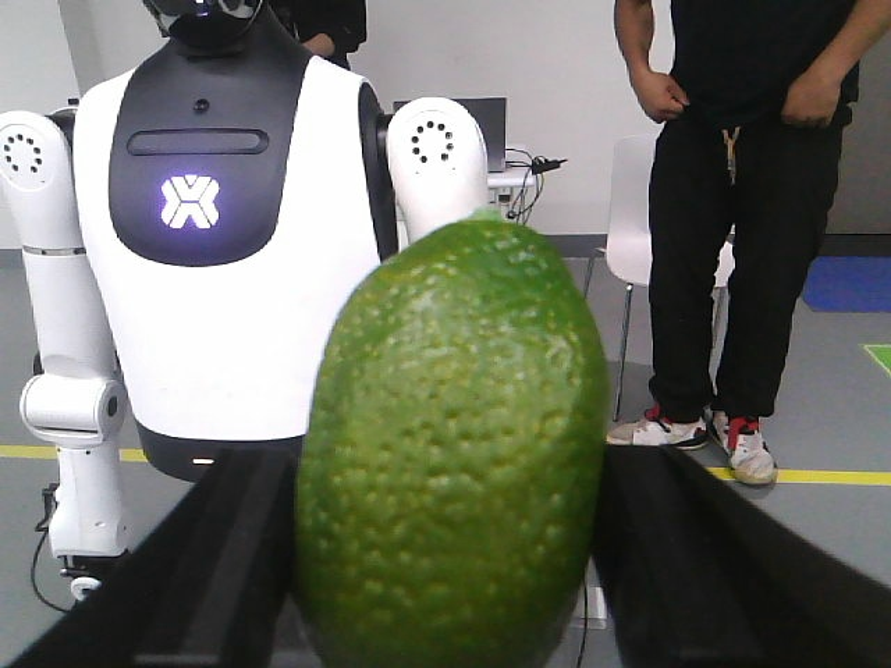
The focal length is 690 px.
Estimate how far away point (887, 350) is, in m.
2.75
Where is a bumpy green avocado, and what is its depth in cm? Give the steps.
Pixel: (453, 461)
Opposite edges: (309, 426), (600, 467)
Size in pixels = sqrt((600 - 309)**2 + (467 - 426)**2) = 294 px
Real size ~ 4.5 cm
Distance from the camera = focal length * real size / size in pixels = 690 * 4.5 / 294 = 10.6 cm
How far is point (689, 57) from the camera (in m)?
1.64
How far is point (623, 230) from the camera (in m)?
2.50
